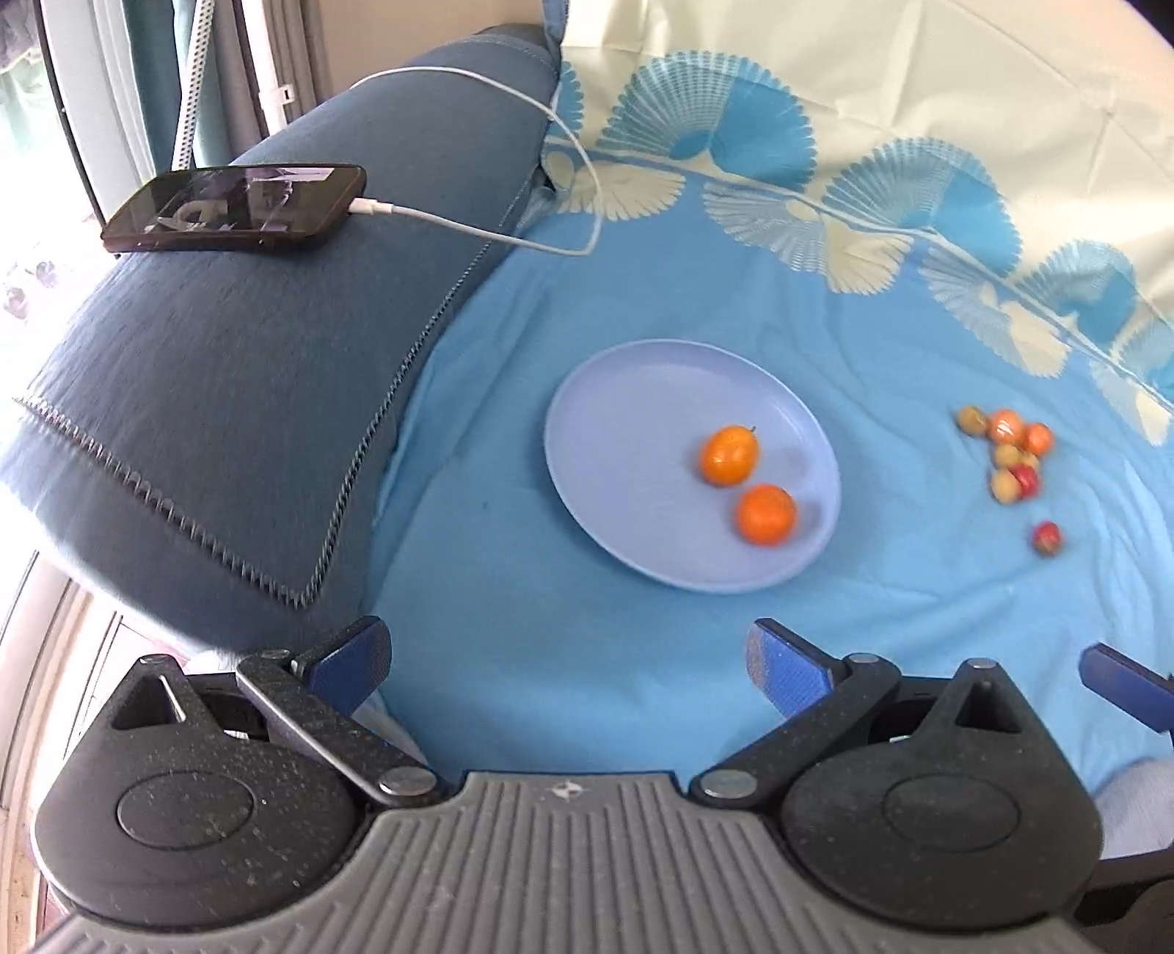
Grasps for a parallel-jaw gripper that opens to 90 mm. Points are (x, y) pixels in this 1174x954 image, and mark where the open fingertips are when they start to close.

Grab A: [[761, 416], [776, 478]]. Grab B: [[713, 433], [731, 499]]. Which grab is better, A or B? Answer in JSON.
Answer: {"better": "B", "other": "misses"}

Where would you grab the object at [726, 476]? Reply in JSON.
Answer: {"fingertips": [[670, 476], [779, 460]]}

